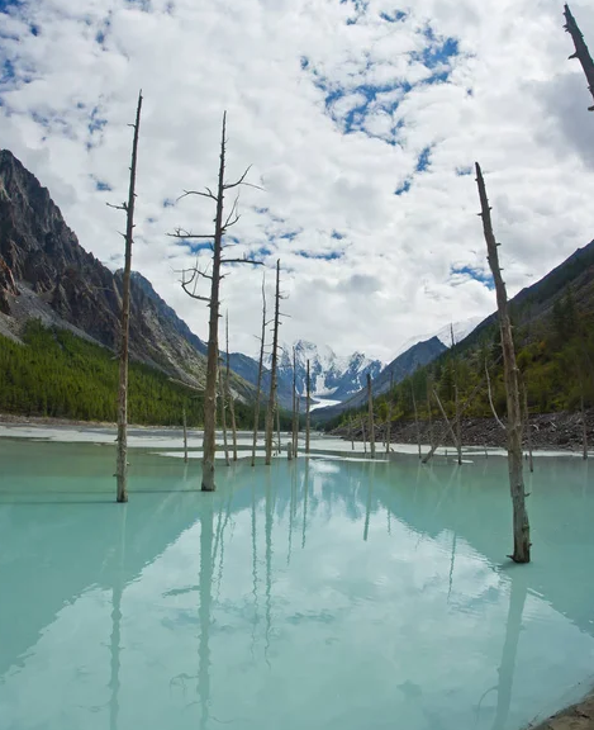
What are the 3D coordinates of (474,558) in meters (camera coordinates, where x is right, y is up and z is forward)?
(3.42, -3.72, 10.11)

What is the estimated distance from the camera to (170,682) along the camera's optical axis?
4.65m

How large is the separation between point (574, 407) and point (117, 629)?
236ft

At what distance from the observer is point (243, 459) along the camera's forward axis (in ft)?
129

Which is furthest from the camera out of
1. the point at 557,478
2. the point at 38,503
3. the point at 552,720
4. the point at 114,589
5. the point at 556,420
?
the point at 556,420

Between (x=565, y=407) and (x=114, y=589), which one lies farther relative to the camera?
(x=565, y=407)

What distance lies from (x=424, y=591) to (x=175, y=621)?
375 centimetres

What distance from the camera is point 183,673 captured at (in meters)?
4.81

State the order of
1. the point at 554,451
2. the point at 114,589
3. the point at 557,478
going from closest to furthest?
the point at 114,589 < the point at 557,478 < the point at 554,451

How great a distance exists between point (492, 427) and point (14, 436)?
6252 centimetres

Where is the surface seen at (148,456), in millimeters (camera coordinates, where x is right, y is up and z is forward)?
(-10644, -6601, 37859)

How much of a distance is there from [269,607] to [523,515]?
5.65m

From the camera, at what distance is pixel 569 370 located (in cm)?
7765

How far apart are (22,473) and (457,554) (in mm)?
19752

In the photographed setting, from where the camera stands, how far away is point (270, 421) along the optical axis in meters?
33.6

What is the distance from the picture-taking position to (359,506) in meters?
17.4

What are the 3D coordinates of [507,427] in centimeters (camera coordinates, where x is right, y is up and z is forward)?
(429, -128, 1070)

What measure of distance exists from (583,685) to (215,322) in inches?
616

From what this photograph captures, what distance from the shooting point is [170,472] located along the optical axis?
88.2 feet

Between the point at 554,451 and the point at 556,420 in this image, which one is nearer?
the point at 554,451

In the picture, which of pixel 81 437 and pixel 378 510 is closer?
pixel 378 510

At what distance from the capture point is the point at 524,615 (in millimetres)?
6908

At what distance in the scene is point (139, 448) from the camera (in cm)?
4923
